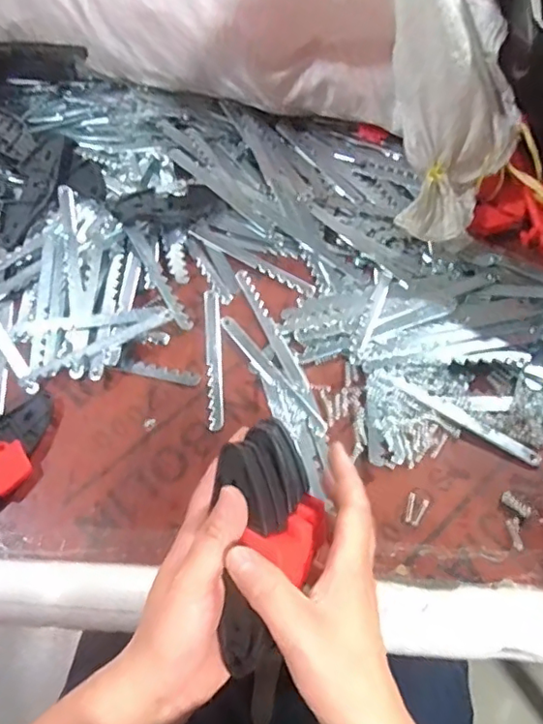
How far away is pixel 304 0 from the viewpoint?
1.841 feet

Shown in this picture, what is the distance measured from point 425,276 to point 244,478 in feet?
1.005

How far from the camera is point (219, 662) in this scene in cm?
31.9

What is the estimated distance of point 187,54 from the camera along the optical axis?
0.617 meters

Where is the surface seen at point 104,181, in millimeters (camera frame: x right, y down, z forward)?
(-169, -182, 584)

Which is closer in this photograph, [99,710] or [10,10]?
[99,710]

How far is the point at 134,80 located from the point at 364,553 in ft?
1.950

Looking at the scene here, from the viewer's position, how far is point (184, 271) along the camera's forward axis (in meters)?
0.559

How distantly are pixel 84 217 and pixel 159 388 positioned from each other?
0.657ft

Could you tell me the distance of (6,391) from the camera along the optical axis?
1.642ft

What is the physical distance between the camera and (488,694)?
3.159 feet

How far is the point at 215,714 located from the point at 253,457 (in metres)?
0.315

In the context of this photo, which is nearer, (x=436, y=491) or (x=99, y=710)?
(x=99, y=710)

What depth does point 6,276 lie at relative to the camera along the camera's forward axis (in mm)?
564

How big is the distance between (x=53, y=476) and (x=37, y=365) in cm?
10.9

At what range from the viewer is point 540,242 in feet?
1.829

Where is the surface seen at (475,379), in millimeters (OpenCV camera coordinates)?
(174, 16, 495)

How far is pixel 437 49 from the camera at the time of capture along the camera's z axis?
0.512 meters

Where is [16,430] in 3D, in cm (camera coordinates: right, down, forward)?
(-21.0, 5.6, 46.9)

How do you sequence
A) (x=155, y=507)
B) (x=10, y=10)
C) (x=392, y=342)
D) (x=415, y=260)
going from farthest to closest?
(x=10, y=10)
(x=415, y=260)
(x=392, y=342)
(x=155, y=507)

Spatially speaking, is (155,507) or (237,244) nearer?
(155,507)

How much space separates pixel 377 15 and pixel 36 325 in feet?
1.493

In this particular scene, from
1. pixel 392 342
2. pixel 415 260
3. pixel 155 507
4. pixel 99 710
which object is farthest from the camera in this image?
pixel 415 260
